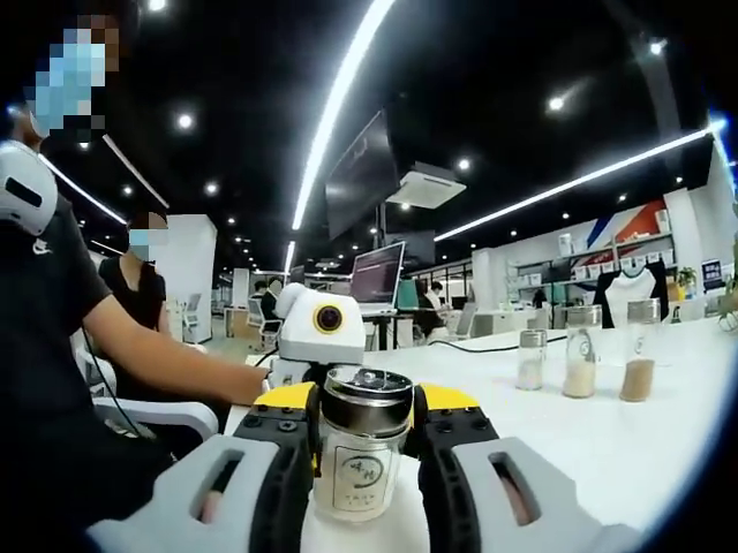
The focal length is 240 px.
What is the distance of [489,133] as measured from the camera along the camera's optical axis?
2013 mm

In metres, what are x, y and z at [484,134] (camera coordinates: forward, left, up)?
(2.037, -1.243, 1.512)

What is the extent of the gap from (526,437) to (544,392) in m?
0.12

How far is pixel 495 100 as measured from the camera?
1.56 m

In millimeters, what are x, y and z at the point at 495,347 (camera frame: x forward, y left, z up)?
(483, -291, -161)

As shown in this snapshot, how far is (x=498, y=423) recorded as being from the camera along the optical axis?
0.17m

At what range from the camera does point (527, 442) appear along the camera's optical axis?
133 mm

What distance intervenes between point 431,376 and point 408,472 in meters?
0.21

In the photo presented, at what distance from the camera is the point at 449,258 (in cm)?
436.7

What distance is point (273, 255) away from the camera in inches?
168.22

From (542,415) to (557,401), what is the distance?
0.152 feet

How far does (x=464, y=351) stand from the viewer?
1.503ft

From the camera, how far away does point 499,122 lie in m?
1.84

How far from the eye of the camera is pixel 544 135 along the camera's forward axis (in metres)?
1.85

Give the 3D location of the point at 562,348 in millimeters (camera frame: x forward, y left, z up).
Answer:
(420, -460, -170)
